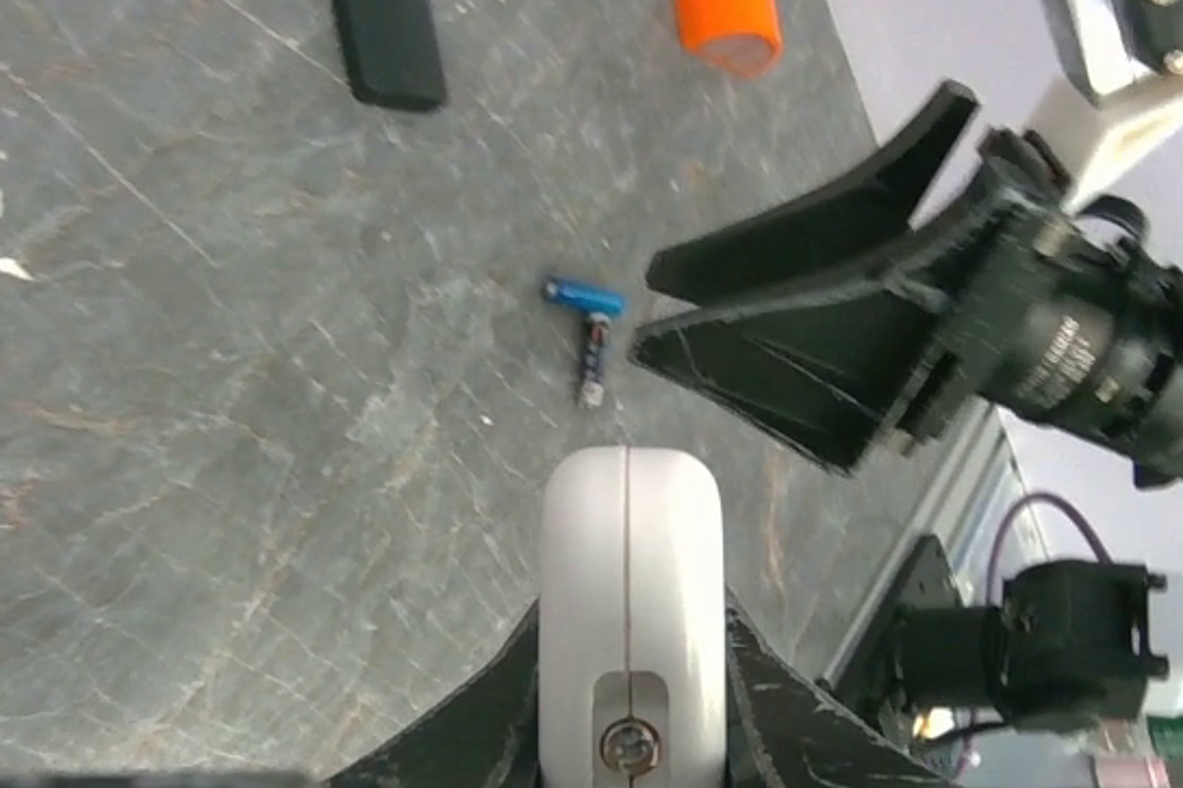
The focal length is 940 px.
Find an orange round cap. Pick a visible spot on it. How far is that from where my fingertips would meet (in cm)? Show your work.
Where the fingertips would meet: pixel (638, 598), depth ~ 14.9 cm
Orange round cap: pixel (728, 27), depth ~ 49.7 cm
Forward = object depth - fingertip depth = 49.7 - 14.9 = 34.8 cm
Right of the fingertips ~ 4.3 cm
Down from the fingertips ~ -26.0 cm
Straight-line distance = sqrt(forward**2 + right**2 + down**2) = sqrt(34.8**2 + 4.3**2 + (-26.0)**2) = 43.7 cm
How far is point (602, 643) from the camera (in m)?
0.08
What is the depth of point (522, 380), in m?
0.38
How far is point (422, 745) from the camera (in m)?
0.08
